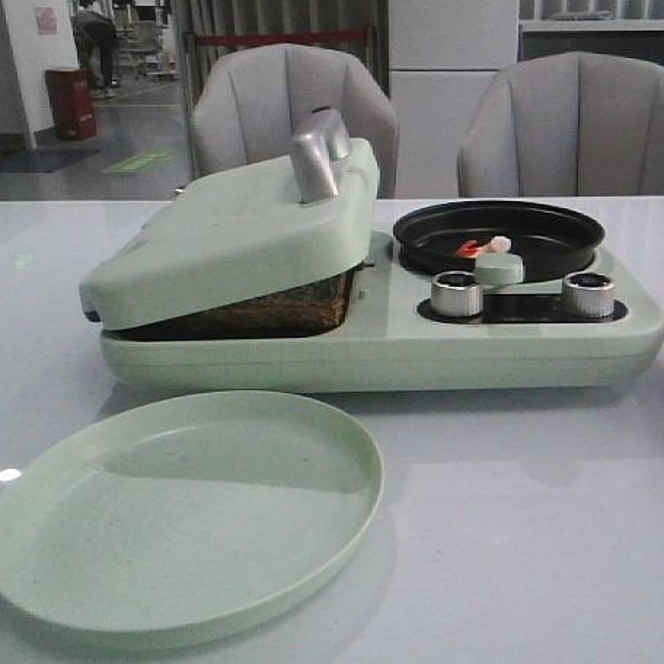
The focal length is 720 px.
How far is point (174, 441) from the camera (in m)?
0.421
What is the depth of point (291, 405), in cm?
42.9
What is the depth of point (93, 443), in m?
0.398
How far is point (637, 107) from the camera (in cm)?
138.5
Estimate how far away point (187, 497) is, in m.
0.370
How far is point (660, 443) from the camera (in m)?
0.431
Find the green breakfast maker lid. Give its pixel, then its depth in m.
(251, 236), 0.406 m
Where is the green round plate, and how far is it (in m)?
(197, 519), 0.353 m
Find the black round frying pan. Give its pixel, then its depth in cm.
(554, 242), 61.2 cm
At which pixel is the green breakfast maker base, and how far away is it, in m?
(392, 340), 0.427 m
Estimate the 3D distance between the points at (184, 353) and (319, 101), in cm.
151.0
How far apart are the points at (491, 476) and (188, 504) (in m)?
0.161
